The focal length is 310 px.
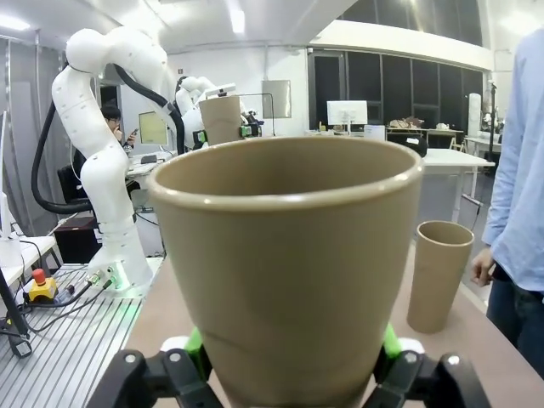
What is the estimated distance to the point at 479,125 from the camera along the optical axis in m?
4.67

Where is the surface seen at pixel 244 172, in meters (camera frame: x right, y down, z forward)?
(-0.010, -0.015, 0.109)

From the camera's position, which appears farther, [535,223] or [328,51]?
[328,51]

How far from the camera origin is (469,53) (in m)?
4.81

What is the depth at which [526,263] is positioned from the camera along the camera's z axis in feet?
1.50

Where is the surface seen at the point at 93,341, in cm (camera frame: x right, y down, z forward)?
(-42.5, 29.9, 59.1)

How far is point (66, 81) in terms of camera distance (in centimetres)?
59.5

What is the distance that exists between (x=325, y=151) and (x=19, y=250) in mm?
1037

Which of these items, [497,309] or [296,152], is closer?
[296,152]

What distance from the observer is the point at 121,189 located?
2.345 ft

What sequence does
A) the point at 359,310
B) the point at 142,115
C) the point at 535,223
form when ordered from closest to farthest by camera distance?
the point at 359,310 → the point at 535,223 → the point at 142,115

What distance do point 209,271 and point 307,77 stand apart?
6.28 metres

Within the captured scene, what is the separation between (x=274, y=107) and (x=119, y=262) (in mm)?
5576

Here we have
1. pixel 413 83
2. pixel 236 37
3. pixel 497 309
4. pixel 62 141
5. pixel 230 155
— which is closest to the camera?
pixel 230 155

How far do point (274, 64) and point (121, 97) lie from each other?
9.888 feet

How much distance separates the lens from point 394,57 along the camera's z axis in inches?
203.63

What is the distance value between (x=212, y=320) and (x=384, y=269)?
43mm

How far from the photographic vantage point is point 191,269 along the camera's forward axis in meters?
0.07

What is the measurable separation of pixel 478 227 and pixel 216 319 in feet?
11.51

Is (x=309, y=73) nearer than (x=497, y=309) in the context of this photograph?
No

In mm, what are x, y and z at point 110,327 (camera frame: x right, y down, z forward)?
(-401, 278, 643)

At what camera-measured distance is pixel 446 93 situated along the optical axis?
525.7 cm

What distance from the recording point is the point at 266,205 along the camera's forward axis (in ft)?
0.17
